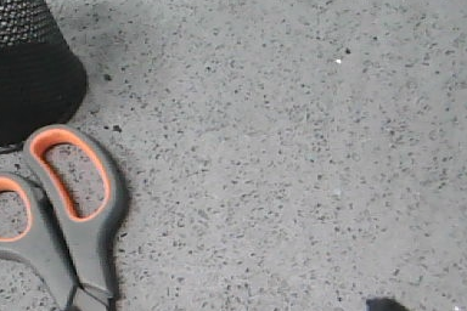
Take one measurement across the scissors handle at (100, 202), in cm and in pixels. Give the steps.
True size: about 3.5 cm
Edge pixels: (57, 221), (126, 191)
Size in the image = sqrt((126 - 57)^2 + (221 - 191)^2) = 75 px
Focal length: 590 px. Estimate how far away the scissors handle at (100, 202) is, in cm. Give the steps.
Depth = focal length * true size / size in the image = 590 * 3.5 / 75 = 27.5 cm
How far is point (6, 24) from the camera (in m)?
0.274
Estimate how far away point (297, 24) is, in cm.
34.3
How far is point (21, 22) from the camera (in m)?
0.281
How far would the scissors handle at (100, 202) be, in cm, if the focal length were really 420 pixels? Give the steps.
Depth = focal length * true size / size in the image = 420 * 3.5 / 75 = 19.6 cm
